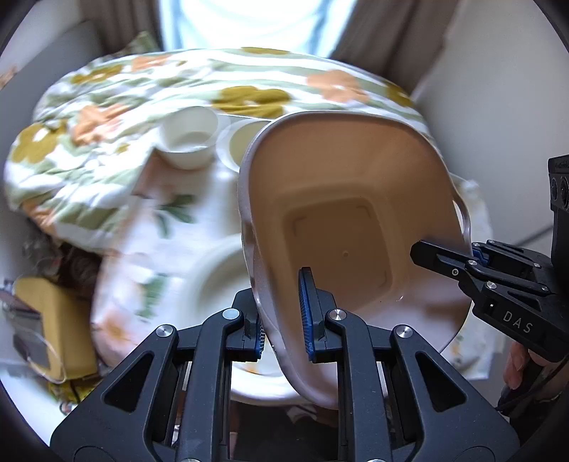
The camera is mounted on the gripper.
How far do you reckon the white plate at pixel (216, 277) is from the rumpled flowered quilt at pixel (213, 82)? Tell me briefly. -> Roughly 31.4 in in a straight line.
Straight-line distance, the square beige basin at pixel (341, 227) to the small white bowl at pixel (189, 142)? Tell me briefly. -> Around 11.6 in.
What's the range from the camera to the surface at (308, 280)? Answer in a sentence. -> It's about 3.9 in away.
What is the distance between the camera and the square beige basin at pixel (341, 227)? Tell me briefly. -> 5.9 in, roughly.
